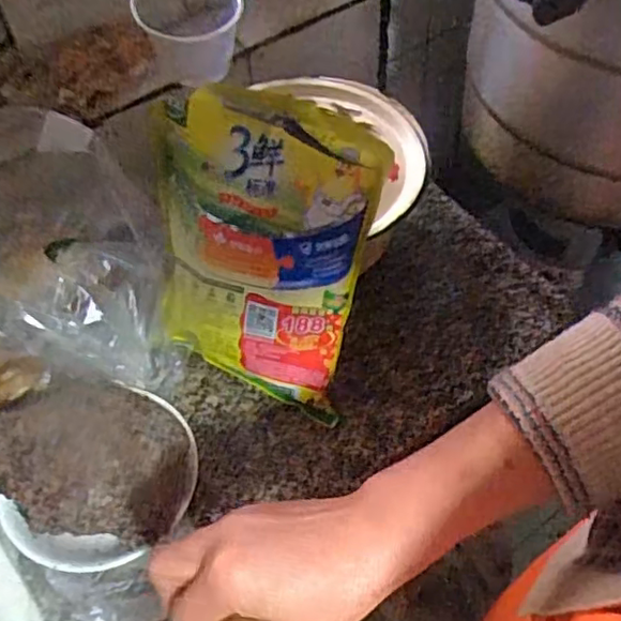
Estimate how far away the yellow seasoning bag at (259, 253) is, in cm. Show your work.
Opposite edges: (274, 90), (274, 398)
Physical size ≈ 27.8 cm
Apparent size = 398 − 90 = 308 px
Focal length ≈ 670 px
Depth = focal length × physical size / apparent size = 670 × 27.8 / 308 = 60.5 cm
